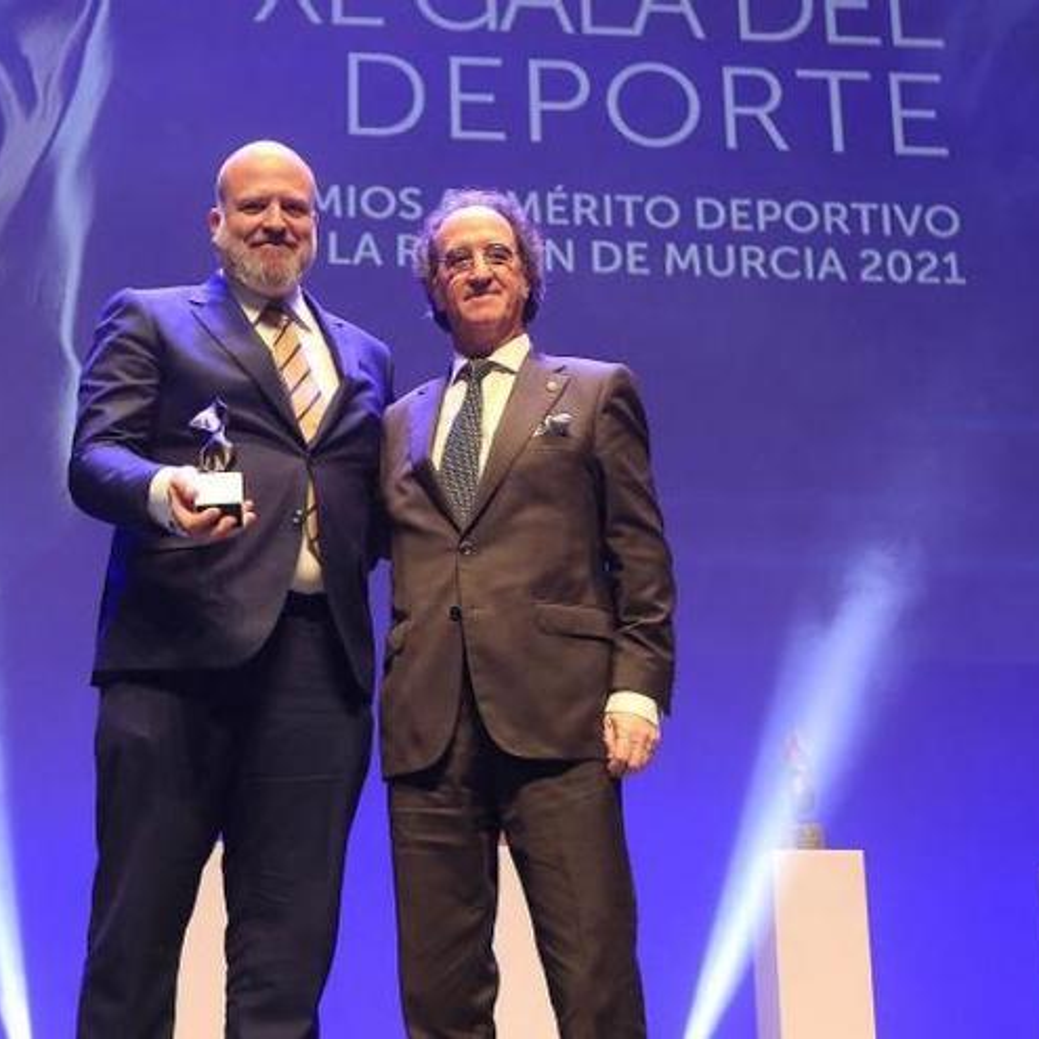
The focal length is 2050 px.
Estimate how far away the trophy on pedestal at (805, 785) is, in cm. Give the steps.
Edge pixels: (799, 736), (807, 850)
Actual size ≈ 23.6 cm
Size in pixels = √((807 - 799)² + (850 - 736)²) = 114 px
Depth = focal length · actual size / size in pixels = 2050 · 23.6 / 114 = 424.4 cm
